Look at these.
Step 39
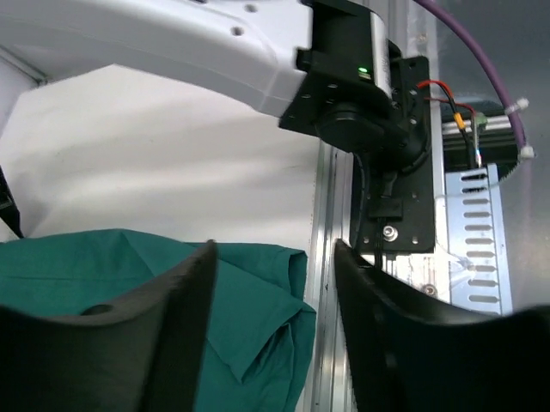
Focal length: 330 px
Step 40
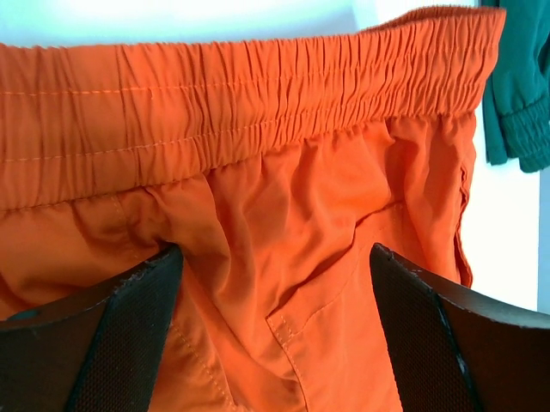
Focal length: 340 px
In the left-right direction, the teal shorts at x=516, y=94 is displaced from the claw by 25.0 centimeters to the right.
